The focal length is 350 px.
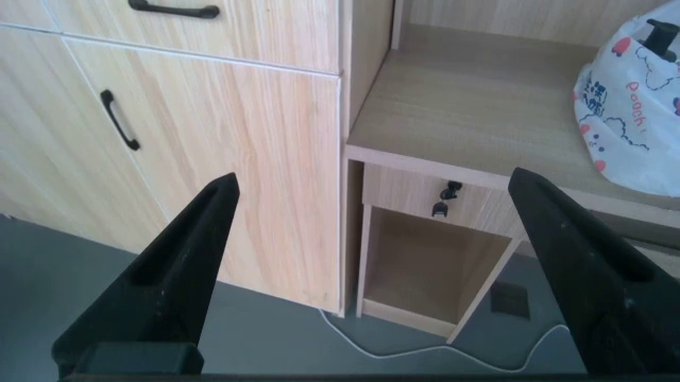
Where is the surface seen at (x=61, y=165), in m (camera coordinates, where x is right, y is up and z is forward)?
(-0.650, 0.099, 0.797)

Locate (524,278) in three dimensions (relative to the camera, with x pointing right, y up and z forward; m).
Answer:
(0.586, -0.231, 1.128)

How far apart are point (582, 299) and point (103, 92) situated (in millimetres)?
695

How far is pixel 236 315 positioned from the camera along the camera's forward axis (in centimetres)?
103.8

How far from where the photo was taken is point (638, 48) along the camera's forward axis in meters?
0.48

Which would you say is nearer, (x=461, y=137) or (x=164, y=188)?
(x=461, y=137)

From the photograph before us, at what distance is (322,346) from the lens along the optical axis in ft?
3.26

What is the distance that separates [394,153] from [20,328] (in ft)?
3.90

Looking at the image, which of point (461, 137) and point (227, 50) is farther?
point (461, 137)

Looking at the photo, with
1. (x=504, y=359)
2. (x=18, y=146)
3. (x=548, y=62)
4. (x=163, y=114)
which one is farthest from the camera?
(x=504, y=359)

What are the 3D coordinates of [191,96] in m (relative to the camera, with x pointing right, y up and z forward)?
(-0.235, 0.173, 0.537)

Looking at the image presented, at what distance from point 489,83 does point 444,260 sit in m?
0.56

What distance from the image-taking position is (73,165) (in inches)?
30.74

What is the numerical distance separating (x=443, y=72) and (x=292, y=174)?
34.5cm

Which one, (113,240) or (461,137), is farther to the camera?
(113,240)

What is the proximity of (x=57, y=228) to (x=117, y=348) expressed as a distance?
1.34m

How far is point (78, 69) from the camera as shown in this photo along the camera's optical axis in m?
0.56

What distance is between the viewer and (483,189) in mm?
532

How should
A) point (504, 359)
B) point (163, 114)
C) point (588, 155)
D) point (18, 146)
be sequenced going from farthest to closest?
1. point (504, 359)
2. point (18, 146)
3. point (163, 114)
4. point (588, 155)

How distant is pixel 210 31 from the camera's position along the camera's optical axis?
45.1cm

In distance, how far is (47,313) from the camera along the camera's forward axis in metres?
1.03

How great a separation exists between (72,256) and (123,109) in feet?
2.65

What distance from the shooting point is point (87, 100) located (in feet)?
2.00
